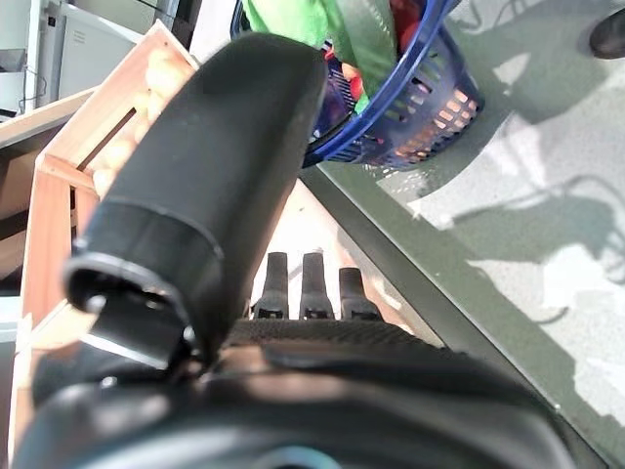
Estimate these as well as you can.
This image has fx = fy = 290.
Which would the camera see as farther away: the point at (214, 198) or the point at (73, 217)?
the point at (73, 217)
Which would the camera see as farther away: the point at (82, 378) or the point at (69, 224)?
the point at (69, 224)
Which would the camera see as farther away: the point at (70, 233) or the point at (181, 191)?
the point at (70, 233)
